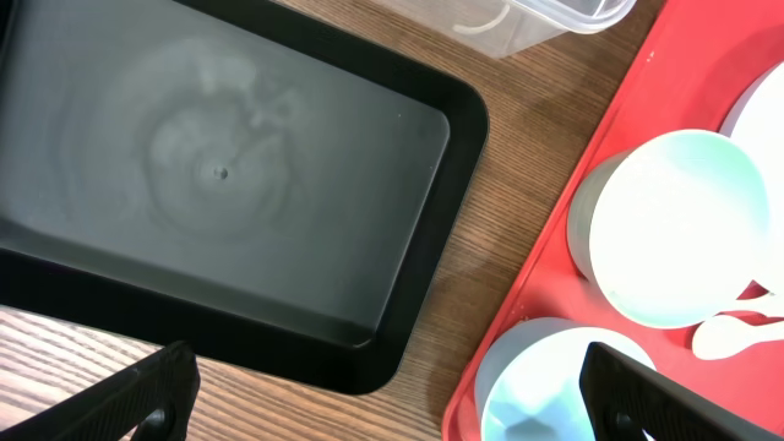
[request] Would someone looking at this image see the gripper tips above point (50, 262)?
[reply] Nope.
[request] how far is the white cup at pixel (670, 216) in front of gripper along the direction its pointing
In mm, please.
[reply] 180 mm.
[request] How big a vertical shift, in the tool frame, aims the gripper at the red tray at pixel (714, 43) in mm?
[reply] Up: 63 mm.
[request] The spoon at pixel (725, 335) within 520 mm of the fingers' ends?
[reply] Yep.
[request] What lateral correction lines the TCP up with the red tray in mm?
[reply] Right: 220 mm.
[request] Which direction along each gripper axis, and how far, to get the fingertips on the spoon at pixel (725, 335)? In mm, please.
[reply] Right: 251 mm, down: 135 mm, forward: 158 mm.
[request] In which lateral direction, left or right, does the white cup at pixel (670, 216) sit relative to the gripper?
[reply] Right.
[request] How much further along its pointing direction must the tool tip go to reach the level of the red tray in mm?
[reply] 224 mm.
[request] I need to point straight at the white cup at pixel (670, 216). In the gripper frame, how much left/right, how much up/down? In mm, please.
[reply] Right: 196 mm, down: 46 mm.
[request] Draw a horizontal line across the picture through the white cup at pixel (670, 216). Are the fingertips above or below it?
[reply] Below.
